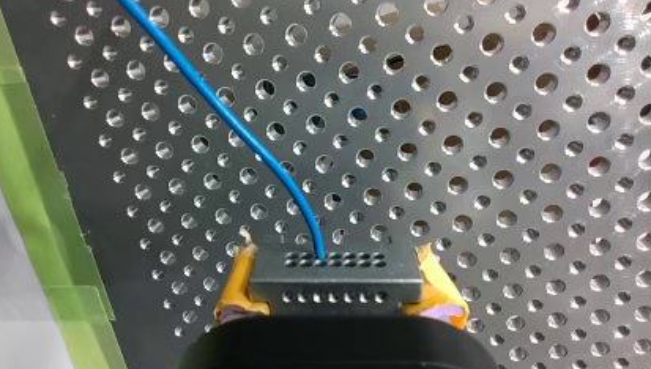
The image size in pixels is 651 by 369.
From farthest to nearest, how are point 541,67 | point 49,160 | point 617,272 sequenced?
point 49,160 → point 617,272 → point 541,67

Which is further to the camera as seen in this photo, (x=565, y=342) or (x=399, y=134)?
(x=565, y=342)

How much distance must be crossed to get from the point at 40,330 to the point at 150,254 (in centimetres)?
11.1

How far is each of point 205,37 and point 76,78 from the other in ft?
0.236

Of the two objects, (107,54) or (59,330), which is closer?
(107,54)

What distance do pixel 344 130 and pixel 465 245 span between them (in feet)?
0.271

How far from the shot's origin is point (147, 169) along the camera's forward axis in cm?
24.8

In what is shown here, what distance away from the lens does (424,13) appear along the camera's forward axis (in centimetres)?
19.9

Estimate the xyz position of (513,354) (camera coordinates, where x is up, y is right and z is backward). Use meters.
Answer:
(-0.092, 0.101, -0.255)

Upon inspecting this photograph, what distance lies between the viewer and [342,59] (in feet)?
0.692

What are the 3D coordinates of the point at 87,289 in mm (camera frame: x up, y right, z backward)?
(-63, -143, -285)

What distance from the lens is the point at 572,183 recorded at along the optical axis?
0.705ft

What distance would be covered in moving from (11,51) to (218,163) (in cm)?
11.4

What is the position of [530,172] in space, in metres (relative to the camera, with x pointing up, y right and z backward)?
(0.005, 0.093, -0.215)

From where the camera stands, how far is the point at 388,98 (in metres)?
0.214

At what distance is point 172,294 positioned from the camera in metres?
0.275

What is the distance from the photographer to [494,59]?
0.201 metres

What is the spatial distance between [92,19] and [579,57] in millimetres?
215

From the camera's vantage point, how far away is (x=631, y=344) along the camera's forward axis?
23.9cm

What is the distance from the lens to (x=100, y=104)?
0.238 m

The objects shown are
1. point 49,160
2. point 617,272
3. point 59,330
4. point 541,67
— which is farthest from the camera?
point 59,330

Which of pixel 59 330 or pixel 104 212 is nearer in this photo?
pixel 104 212

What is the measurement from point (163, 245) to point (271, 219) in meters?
0.066
